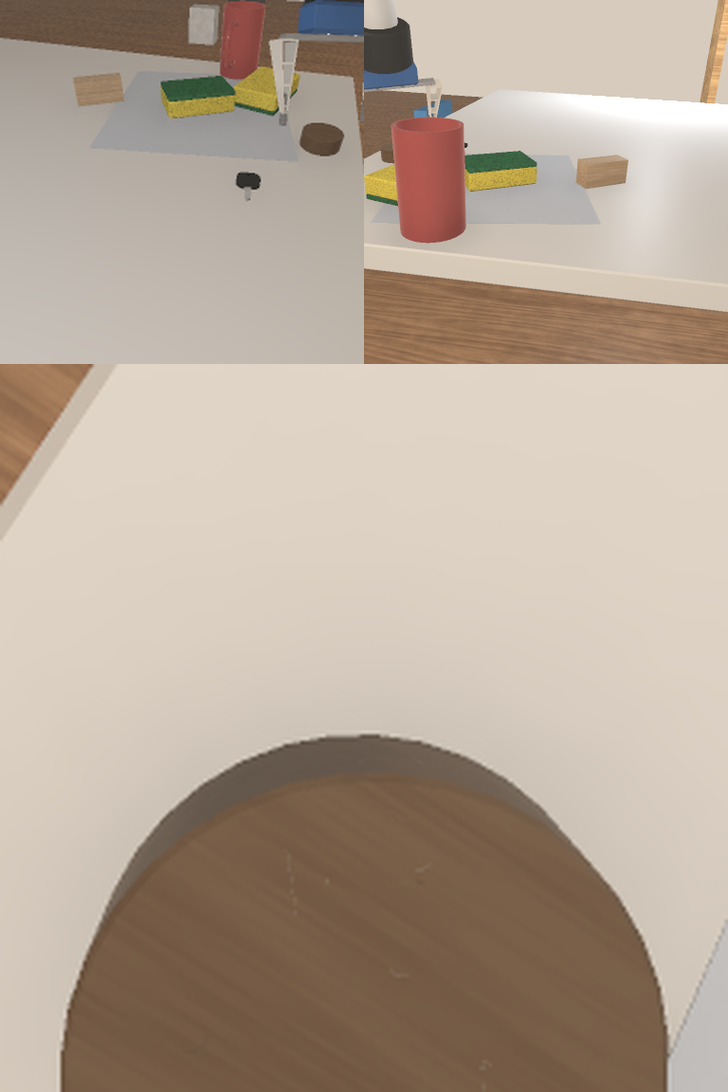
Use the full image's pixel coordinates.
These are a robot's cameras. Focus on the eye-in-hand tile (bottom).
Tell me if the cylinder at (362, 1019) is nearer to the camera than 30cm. yep
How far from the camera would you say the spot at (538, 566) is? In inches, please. approximately 5.2in
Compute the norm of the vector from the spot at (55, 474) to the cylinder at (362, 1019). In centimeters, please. approximately 5.4cm
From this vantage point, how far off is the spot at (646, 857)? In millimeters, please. approximately 136mm
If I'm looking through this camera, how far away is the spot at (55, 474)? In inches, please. approximately 5.0in
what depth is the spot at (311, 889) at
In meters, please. approximately 0.113m
